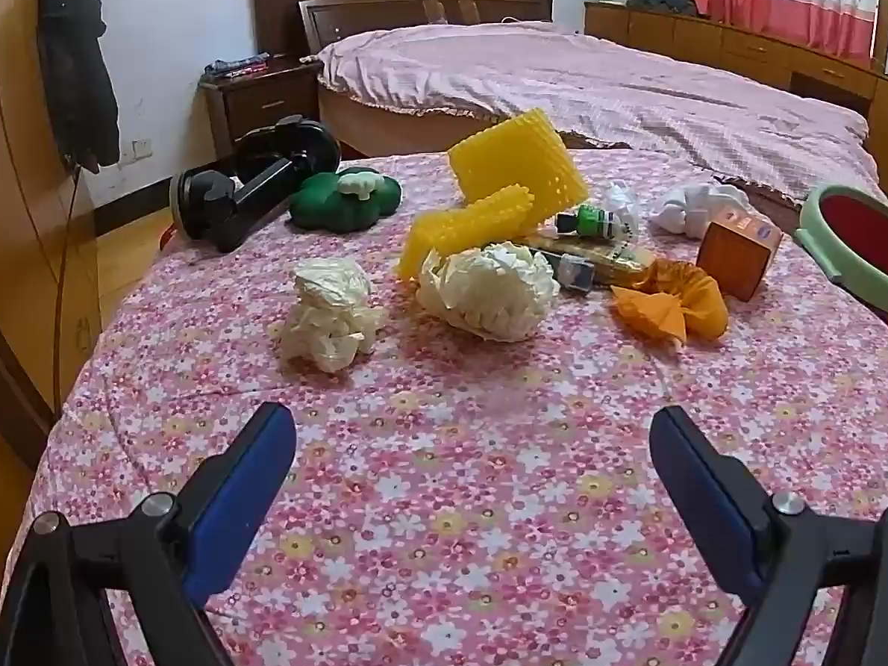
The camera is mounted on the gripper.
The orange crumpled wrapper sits 0.249m from the camera.
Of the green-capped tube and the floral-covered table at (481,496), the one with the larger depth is the green-capped tube.
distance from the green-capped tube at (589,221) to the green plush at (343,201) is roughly 0.187m
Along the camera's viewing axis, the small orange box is 0.269m out.
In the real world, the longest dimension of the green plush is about 0.093m.
